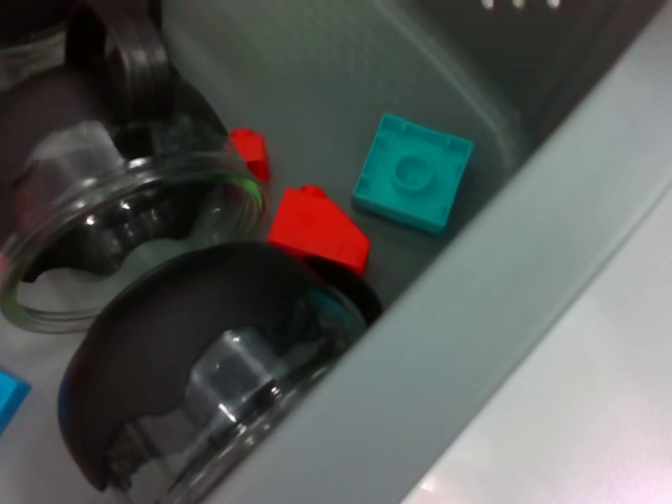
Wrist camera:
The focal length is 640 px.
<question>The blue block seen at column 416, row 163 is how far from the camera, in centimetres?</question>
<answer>Around 21.6 cm.</answer>
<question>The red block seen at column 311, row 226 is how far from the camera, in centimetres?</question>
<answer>Around 20.1 cm.</answer>
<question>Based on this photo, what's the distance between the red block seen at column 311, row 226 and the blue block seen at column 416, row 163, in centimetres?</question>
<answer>Around 4.4 cm.</answer>
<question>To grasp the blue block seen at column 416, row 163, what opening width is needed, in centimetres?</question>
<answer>Around 3.2 cm.</answer>
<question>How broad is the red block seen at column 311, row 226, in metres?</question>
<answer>Around 0.019 m.</answer>
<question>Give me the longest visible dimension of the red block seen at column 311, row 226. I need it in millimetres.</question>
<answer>Around 30 mm.</answer>
